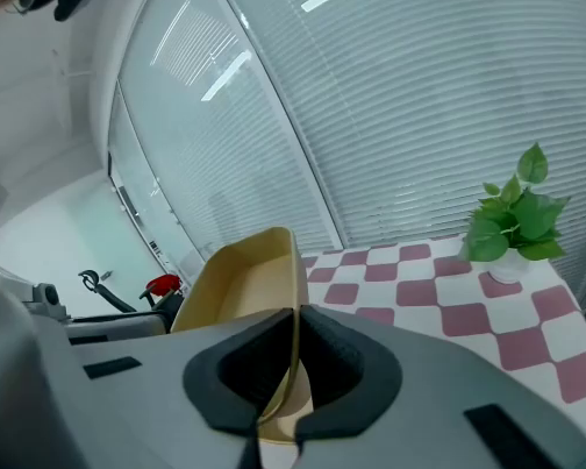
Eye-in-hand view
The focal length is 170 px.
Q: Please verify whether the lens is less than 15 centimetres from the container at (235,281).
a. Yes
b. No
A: b
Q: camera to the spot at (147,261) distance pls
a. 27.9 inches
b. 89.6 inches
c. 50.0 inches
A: b
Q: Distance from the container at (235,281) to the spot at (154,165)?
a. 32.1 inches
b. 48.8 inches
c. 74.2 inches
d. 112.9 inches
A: b
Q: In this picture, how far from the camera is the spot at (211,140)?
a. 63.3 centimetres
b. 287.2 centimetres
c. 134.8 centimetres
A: a
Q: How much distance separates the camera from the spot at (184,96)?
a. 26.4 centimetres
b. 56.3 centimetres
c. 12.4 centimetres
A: b
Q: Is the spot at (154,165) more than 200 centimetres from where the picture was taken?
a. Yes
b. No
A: b
